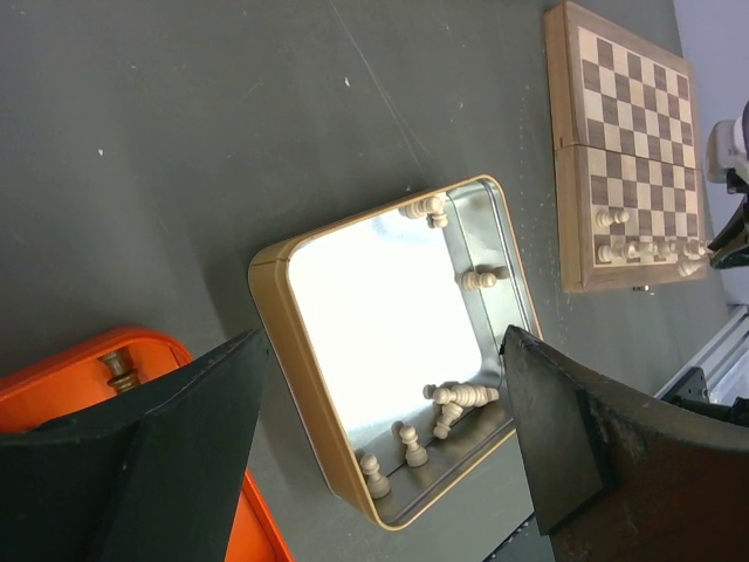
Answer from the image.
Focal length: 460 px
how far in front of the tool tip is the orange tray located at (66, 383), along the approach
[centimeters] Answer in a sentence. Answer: Along the gripper's pointing direction, the orange tray located at (66, 383) lies ahead of the fingertips by 2.2cm.
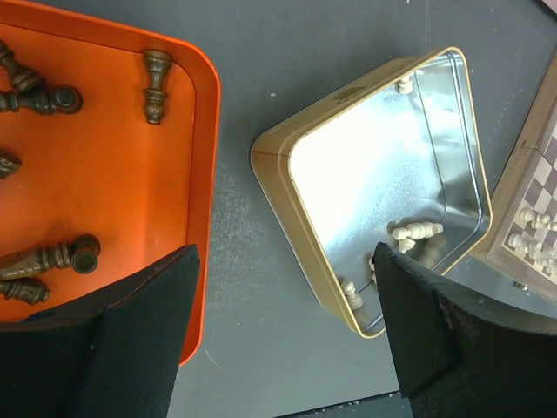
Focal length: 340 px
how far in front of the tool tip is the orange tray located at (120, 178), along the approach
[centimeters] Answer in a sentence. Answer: Along the gripper's pointing direction, the orange tray located at (120, 178) lies ahead of the fingertips by 7.1cm.
